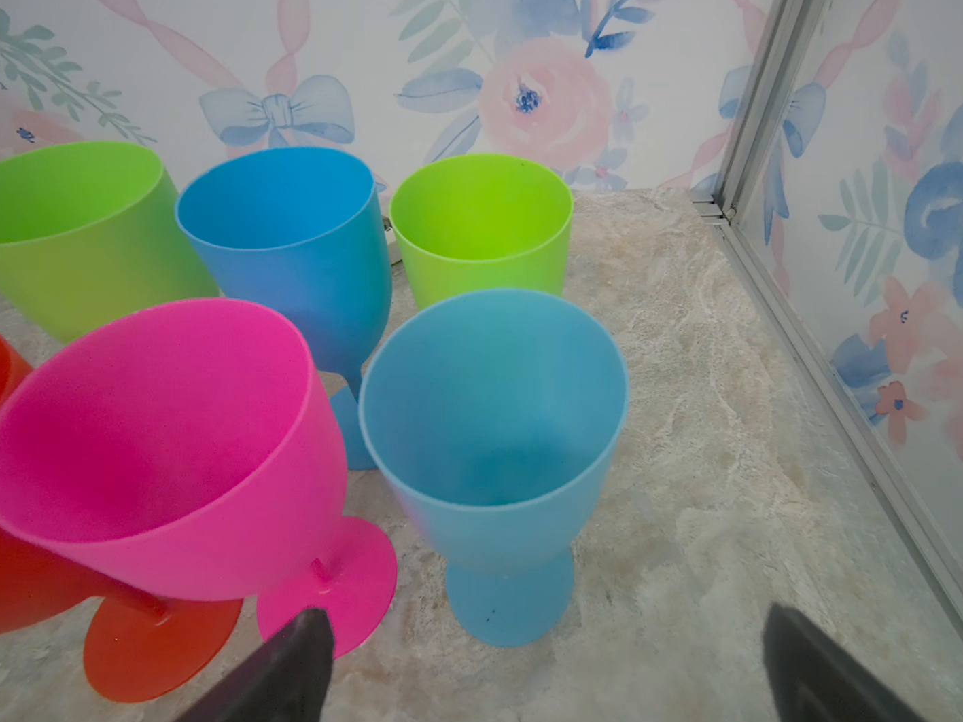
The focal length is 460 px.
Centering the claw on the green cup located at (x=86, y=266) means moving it 18.9 cm to the left and 4.0 cm up.
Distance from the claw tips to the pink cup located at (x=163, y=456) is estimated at 16.7 cm.
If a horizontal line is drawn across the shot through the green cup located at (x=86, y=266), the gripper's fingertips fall below it.
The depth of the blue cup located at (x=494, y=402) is 19.9 cm.
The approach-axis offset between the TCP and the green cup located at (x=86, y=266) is 12.9 cm.
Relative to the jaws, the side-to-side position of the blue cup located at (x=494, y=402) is 2.1 cm to the left.
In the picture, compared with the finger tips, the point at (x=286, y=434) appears higher.
